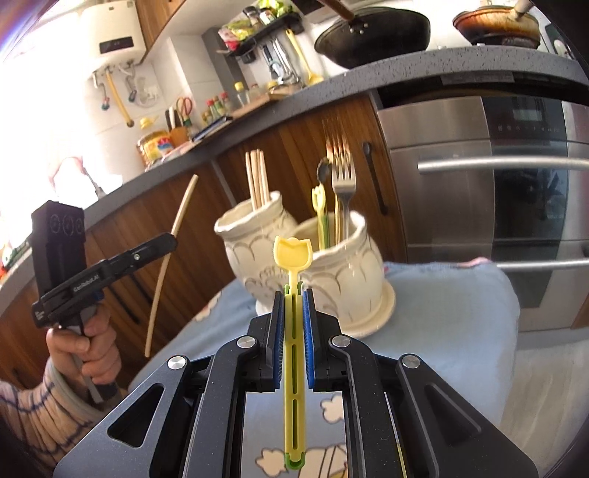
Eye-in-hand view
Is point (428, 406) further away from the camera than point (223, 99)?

no

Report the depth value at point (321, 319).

about 3.7in

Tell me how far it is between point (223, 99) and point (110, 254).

about 31.6in

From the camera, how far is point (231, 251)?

about 9.2in

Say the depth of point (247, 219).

about 8.3in

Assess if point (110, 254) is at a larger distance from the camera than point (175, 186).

no

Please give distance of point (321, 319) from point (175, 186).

about 22.5in

